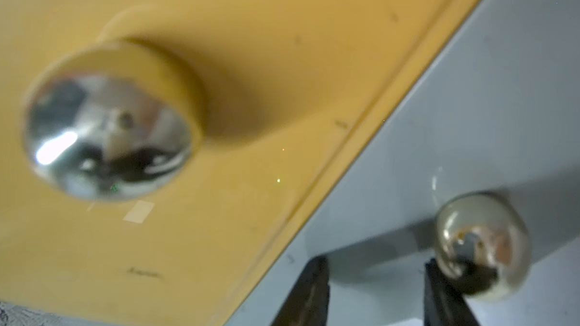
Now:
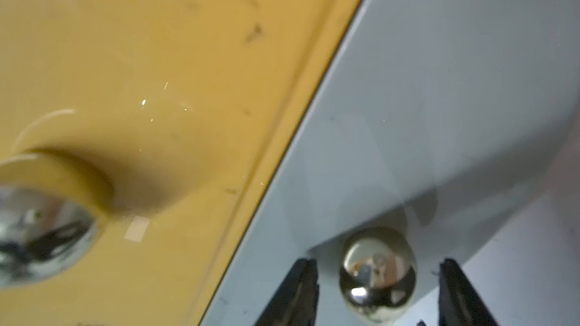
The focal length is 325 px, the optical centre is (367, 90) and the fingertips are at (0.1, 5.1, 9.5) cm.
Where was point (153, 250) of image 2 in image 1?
[233, 191]
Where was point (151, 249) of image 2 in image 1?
[231, 189]
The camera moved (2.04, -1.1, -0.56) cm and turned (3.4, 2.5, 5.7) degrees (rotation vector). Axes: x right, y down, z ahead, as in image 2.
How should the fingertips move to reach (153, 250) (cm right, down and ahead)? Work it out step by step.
In image 1: (233, 191)
Lens distortion: small
Without the rotation = (233, 191) rotated by (-3.4, -2.5, -5.7) degrees = (225, 229)
Disparity in x = 225 - 153 = 72 px
Pixels from centre = 225 - 367 = -142 px
Depth = (focal length * move right - pixels from centre * move ahead) / disparity = (325 * 2.04 - (-142) * (-0.56)) / 72 = (663 - 79.52) / 72 = 583.48 / 72 = 8.1 cm
Right of the camera: about -5.4 cm
Down from the camera: about 3.7 cm
From the fingertips = (right, down, depth) - fingertips = (-5.4, 3.7, 8.1) - (0.1, 5.1, 9.5) = (-5.5, -1.4, -1.4) cm
If I closed now, would that point be between the fingertips? no
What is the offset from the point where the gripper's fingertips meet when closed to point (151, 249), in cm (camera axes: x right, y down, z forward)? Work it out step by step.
In image 1: (231, 189)
Lens distortion: small
Without the rotation = (231, 189) rotated by (-3.4, -2.5, -5.7) degrees = (223, 227)
Disparity in x = 223 - 151 = 72 px
Pixels from centre = 223 - 367 = -144 px
Depth = (focal length * move right - pixels from centre * move ahead) / disparity = (325 * 2.04 - (-144) * (-0.56)) / 72 = (663 - 80.64) / 72 = 582.36 / 72 = 8.1 cm
Right of the camera: about -5.4 cm
Down from the camera: about 3.7 cm
From the fingertips = (right, down, depth) - fingertips = (-5.4, 3.7, 8.1) - (0.1, 5.1, 9.5) = (-5.5, -1.4, -1.4) cm
If I closed now, would that point be between the fingertips? no
